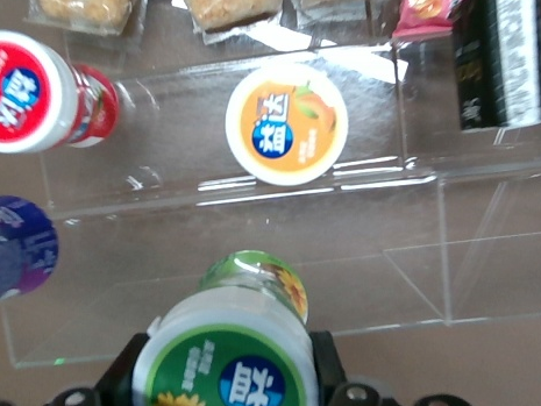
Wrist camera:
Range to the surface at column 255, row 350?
12.4cm.

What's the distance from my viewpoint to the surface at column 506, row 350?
38.2cm.

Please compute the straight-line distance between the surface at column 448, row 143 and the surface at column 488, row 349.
17.8cm.

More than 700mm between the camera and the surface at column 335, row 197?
Nope.

